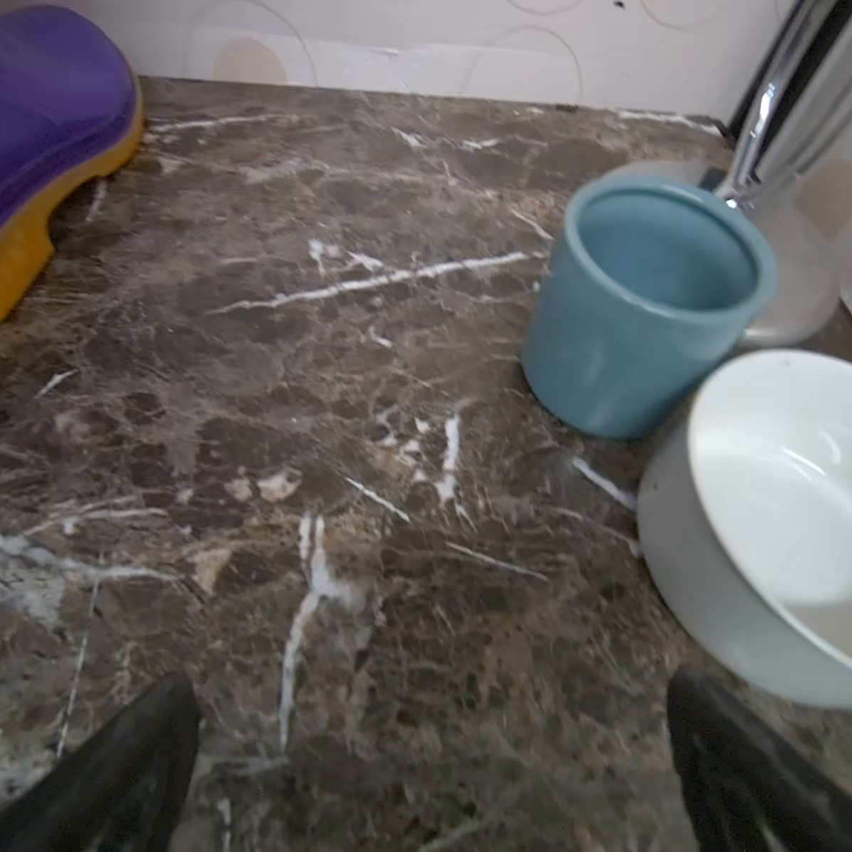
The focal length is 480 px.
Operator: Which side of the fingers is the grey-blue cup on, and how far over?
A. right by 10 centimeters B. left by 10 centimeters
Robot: A.
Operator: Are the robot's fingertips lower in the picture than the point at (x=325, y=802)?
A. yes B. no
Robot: B.
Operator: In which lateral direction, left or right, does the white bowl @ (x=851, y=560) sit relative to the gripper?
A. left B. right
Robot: B.
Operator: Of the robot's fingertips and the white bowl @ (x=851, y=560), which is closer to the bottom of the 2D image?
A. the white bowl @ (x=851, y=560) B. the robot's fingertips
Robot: B.
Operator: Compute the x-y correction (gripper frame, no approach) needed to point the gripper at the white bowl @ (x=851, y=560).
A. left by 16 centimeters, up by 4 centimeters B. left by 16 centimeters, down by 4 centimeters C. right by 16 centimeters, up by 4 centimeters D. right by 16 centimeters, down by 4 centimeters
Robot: D.
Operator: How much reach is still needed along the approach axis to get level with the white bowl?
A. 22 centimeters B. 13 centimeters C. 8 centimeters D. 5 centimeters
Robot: C.
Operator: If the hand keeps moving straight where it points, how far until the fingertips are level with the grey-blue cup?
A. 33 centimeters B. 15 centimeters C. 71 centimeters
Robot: B.
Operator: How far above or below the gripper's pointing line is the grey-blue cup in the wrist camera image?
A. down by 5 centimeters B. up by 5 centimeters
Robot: B.
